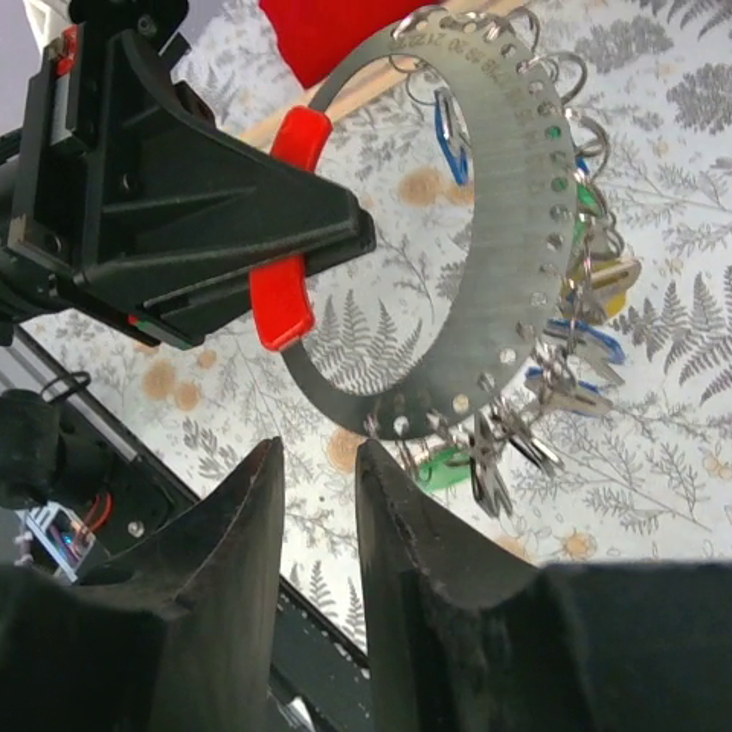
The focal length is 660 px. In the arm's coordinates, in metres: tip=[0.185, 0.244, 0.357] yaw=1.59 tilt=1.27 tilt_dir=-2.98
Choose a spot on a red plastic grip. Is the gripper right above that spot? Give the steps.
Red plastic grip: pixel (276, 281)
Spot straight below the gripper: (541, 566)
Offset right in the image ≈ -0.023 m
Offset up in the image ≈ 0.058 m
Image right, in the arm's axes = (cos(yaw), sin(yaw)) = (cos(1.59), sin(1.59)) = (-0.019, 1.000)
Image up, in the arm's axes = (-sin(yaw), cos(yaw)) = (-1.000, -0.019)
Move = offset right × image right + offset up × image up = -0.023 × (-0.019, 1.000) + 0.058 × (-1.000, -0.019) = (-0.058, -0.024) m
Goal = tip + move = (0.185, 0.244) + (-0.058, -0.024) = (0.127, 0.220) m
Length of the move = √((-0.058)² + (-0.024)²) = 0.063 m
Lined up (within 0.02 m)? 0.063 ≥ 0.02, so no
